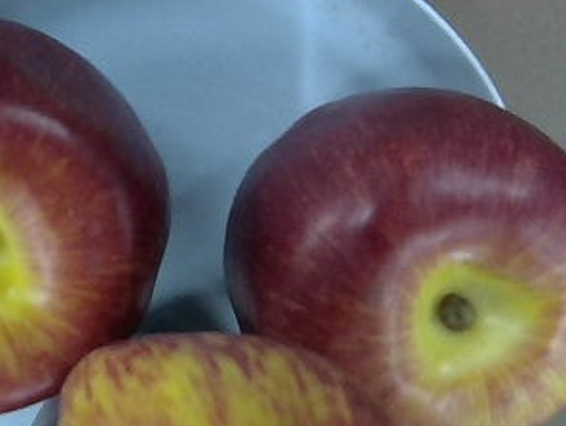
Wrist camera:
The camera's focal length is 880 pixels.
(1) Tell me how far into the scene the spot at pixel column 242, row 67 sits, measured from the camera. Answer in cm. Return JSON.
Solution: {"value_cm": 21.3}
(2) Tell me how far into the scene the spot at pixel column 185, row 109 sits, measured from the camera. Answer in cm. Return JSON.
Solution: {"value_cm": 21.4}
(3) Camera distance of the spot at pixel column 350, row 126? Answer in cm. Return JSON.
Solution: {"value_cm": 17.6}
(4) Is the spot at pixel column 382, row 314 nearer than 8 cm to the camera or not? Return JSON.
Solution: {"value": false}
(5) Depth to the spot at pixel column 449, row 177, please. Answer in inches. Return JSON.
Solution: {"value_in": 6.6}
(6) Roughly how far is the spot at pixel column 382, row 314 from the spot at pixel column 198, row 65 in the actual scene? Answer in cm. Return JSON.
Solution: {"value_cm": 8.0}
